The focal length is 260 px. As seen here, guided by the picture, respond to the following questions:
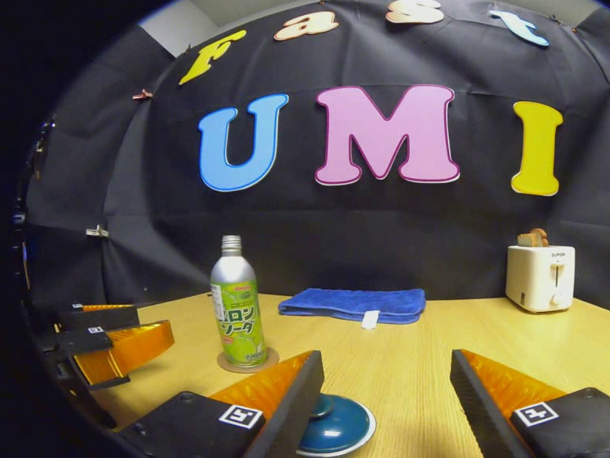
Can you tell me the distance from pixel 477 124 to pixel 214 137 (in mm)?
828

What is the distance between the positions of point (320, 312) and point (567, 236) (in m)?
0.747

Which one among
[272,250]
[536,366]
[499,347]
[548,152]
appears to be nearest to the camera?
[536,366]

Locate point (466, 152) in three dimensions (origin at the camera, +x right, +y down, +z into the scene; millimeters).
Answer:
(410, -245, 543)

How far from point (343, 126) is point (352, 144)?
6.5 cm

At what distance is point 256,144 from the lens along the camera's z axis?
75.2 centimetres

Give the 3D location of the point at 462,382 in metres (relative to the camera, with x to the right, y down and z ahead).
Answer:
(0.073, 0.090, 0.086)

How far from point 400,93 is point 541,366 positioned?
0.782 meters

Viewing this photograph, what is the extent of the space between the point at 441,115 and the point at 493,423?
0.730 m

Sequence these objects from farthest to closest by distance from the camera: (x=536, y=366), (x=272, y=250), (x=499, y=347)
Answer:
(x=272, y=250), (x=499, y=347), (x=536, y=366)

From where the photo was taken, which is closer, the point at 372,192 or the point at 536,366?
the point at 536,366

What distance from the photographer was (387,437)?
5.82 inches

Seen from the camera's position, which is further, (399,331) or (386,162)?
(386,162)

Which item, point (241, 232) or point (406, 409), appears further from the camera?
point (241, 232)

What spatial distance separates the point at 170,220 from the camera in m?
0.927

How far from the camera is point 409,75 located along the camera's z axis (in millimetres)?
569

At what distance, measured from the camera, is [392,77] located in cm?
58.8

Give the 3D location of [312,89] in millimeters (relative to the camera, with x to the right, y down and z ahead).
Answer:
(-16, -485, 679)

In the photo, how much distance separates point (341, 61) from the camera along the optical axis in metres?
0.639

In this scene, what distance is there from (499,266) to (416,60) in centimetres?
76.3

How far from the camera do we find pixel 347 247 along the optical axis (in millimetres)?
712

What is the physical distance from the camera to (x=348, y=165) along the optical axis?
0.671 metres

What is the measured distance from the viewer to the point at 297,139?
28.07 inches
